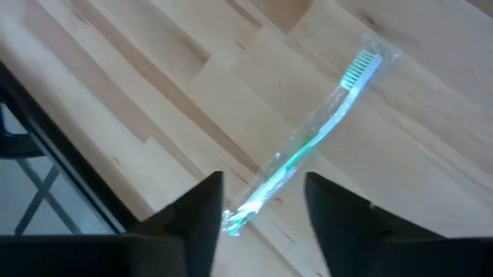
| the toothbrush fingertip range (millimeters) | 121 |
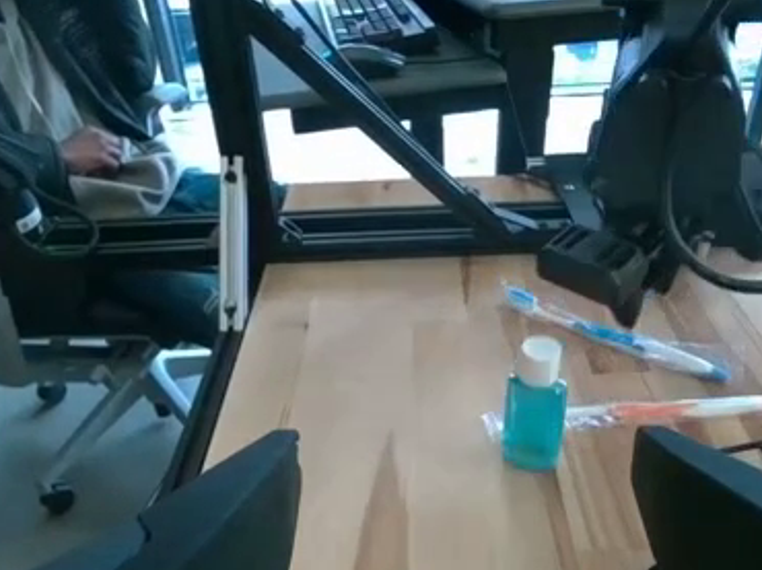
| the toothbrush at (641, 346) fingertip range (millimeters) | 435 |
